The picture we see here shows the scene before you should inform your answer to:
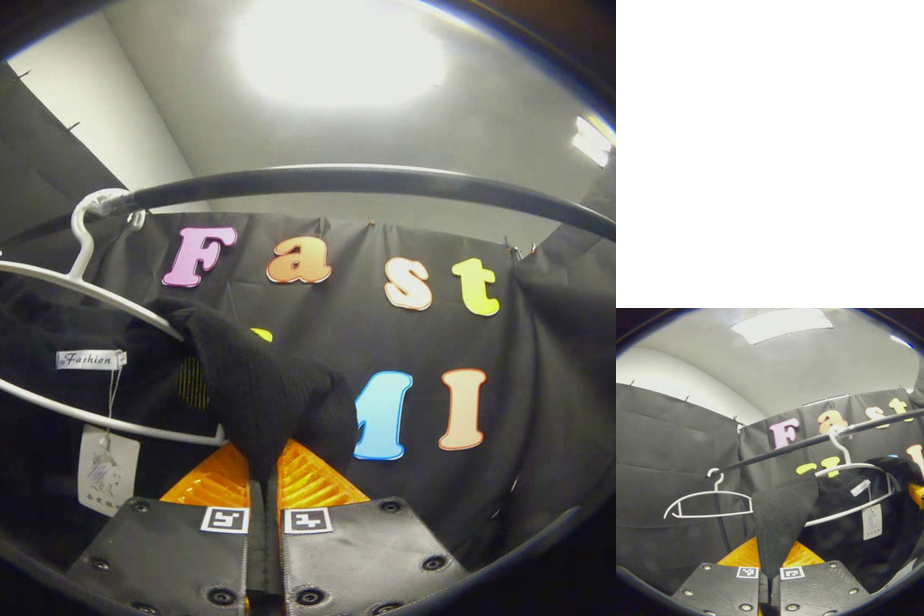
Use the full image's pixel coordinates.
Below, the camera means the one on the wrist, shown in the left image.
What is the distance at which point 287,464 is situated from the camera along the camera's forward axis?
0.095 meters

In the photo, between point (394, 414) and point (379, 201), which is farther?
point (379, 201)

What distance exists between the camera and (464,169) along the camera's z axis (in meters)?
1.741

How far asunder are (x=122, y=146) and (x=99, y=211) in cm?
221.6

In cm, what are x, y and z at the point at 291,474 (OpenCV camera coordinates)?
(-0.4, 7.3, 8.8)

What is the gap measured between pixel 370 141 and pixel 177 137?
5.611 ft

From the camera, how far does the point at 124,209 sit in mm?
150

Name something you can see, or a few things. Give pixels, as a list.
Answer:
- white hanger (57, 278)

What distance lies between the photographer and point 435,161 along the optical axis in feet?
5.809

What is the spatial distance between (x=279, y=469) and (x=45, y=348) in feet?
0.597

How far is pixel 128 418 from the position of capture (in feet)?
0.426

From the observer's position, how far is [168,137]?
1842 millimetres

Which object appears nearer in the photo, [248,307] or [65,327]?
[65,327]

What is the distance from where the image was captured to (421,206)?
225.5cm

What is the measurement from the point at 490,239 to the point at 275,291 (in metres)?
2.641

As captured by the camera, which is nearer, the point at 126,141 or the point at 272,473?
the point at 272,473

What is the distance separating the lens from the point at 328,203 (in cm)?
246.3

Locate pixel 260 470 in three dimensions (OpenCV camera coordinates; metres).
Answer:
(-0.015, 0.072, 0.087)
